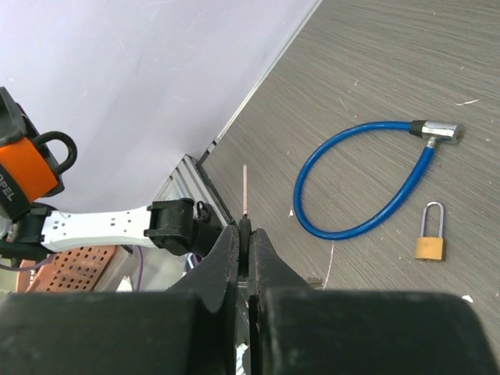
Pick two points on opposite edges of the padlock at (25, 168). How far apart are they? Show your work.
True size ≈ 4.1 cm
Edges: (10, 143), (41, 196)
Size in the image = √((41 - 10)² + (196 - 143)²) = 61 px
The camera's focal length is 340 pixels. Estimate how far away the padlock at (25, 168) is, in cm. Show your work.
Depth = focal length × true size / size in the image = 340 × 4.1 / 61 = 22.9 cm
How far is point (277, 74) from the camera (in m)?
0.737
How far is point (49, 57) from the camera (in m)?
0.655
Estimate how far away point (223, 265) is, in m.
0.096
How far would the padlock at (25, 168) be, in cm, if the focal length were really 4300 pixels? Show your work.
Depth = focal length × true size / size in the image = 4300 × 4.1 / 61 = 289.0 cm
